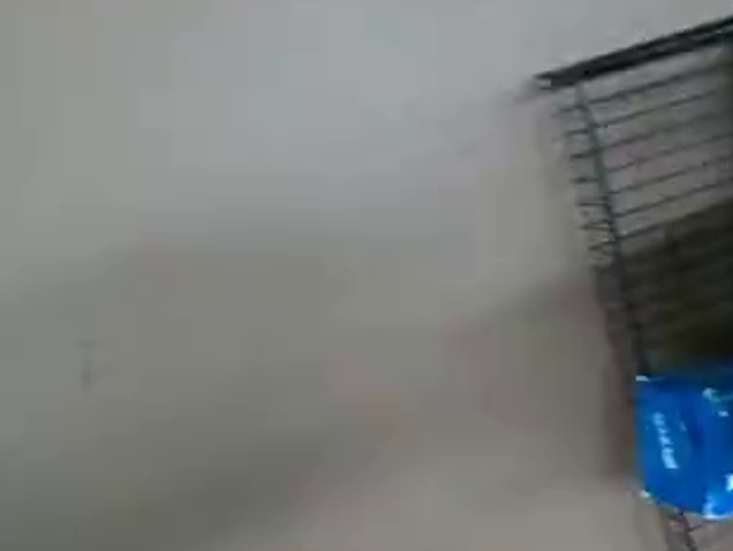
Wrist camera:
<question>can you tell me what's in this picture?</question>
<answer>a blurry view of a plain greyish surface, with part of a black wire rack and a shiny blue packet on the right side.</answer>
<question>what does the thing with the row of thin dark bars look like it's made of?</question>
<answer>metal wire</answer>
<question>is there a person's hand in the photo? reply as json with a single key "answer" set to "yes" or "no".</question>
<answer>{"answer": "no"}</answer>
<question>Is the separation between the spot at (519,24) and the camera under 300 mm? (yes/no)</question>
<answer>No.</answer>
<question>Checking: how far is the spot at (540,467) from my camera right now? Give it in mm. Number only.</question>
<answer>507</answer>
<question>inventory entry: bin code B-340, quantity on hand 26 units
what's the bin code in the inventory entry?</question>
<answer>the bin code is B-340.</answer>
